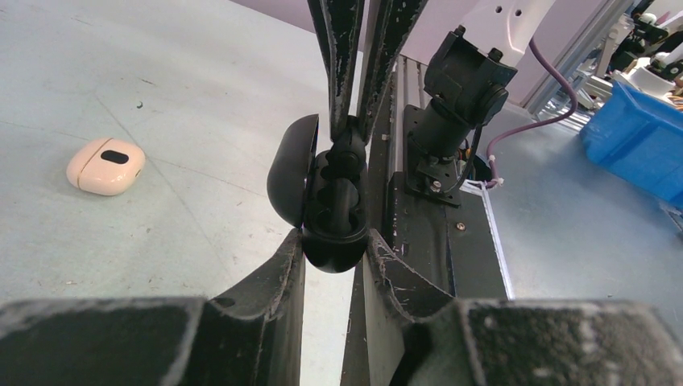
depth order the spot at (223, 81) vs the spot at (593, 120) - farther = the spot at (593, 120)
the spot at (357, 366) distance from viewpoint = 24.5 cm
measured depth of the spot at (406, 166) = 41.6 cm
